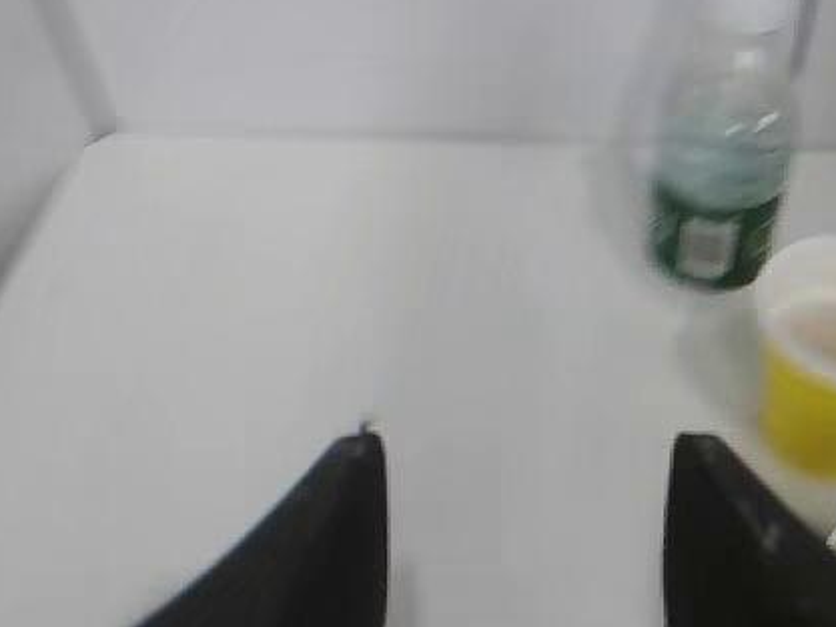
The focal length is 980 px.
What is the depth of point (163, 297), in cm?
49.0
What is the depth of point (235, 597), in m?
0.081
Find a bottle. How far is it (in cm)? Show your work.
Pixel: (726, 141)
Endpoints: (663, 109), (795, 135)
Size in the image = √((795 − 663)² + (135 − 109)²) = 135 px
Real size ≈ 5.6 cm
Distance = focal length × real size ÷ size in the image = 980 × 5.6 ÷ 135 = 40.7 cm
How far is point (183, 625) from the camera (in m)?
0.077
